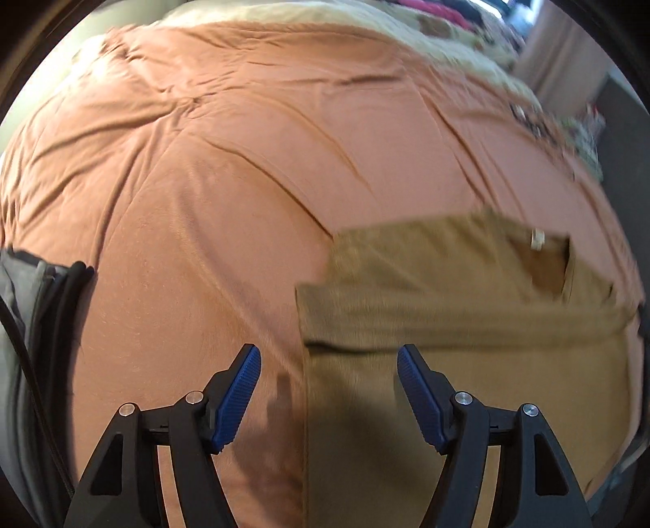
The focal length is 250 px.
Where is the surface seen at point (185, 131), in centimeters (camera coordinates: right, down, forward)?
(-19.4, -21.0, 26.0)

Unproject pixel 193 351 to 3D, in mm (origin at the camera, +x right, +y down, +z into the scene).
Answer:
(-91, 47, 152)

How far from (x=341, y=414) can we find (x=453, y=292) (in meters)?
0.13

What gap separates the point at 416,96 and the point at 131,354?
57.3 centimetres

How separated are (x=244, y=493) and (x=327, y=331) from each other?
125 millimetres

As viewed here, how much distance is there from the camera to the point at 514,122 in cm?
40.8

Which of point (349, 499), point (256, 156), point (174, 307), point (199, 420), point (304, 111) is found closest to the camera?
point (199, 420)

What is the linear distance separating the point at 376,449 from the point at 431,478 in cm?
4.8

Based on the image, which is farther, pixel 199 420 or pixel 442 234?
pixel 442 234

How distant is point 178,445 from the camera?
5.0cm

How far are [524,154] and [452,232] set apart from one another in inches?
15.18

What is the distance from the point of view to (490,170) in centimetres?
28.6

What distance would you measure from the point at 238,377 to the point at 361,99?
0.42 metres

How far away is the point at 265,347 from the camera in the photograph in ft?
0.53

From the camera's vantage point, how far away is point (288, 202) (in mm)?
217

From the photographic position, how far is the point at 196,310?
6.49 inches

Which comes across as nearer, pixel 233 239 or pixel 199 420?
pixel 199 420

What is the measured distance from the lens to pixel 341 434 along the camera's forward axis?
5.05 inches

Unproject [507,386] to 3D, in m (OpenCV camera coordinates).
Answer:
(0.149, 0.084, 0.156)

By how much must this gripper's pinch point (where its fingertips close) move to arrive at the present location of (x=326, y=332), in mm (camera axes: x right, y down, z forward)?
(0, -6, 20)

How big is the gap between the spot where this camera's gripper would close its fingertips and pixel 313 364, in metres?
0.02

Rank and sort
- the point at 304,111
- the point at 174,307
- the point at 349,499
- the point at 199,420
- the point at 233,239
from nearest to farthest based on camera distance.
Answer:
the point at 199,420 → the point at 349,499 → the point at 174,307 → the point at 233,239 → the point at 304,111

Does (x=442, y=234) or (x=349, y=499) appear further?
(x=442, y=234)

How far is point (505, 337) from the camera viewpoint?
0.17 meters

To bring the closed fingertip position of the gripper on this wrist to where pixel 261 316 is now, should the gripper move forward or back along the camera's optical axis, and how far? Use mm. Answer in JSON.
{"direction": "forward", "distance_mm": 39}

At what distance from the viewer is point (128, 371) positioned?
5.37 inches

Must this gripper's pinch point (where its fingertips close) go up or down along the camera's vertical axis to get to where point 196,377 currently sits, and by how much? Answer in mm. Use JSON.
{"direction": "down", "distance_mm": 28}
